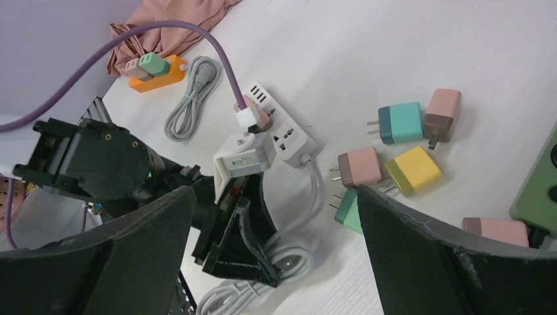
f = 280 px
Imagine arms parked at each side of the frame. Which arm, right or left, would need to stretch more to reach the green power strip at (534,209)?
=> left
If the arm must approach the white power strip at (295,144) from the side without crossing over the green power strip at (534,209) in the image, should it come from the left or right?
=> left
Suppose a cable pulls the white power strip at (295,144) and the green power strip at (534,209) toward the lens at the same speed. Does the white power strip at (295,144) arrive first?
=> no
